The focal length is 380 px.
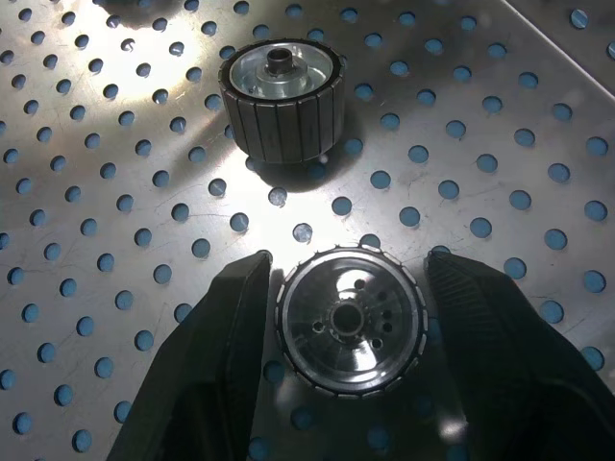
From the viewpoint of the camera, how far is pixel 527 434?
0.203 ft

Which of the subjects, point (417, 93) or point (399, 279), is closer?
point (399, 279)

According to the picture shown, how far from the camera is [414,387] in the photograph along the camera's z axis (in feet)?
0.328

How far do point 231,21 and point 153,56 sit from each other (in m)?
0.032

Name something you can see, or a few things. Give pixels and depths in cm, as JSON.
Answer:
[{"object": "metal roller", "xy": [350, 319], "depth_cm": 9.3}]

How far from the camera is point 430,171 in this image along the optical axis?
4.55 inches

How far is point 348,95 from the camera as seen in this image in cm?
12.8

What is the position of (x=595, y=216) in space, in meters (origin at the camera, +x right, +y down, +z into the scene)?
(0.082, -0.005, 0.106)

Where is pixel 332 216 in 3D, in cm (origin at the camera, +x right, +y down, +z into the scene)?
(0.8, -0.5, 11.7)

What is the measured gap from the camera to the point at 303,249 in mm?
115

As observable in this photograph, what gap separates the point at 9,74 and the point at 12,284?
0.288ft

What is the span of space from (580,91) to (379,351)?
10.5 centimetres

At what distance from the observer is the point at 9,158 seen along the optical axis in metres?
0.138

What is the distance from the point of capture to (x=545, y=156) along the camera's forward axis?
0.370ft

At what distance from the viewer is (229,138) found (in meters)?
0.128

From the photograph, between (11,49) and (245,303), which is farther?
(11,49)

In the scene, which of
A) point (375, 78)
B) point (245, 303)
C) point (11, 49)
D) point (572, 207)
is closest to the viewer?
point (245, 303)

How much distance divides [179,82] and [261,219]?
0.063 m
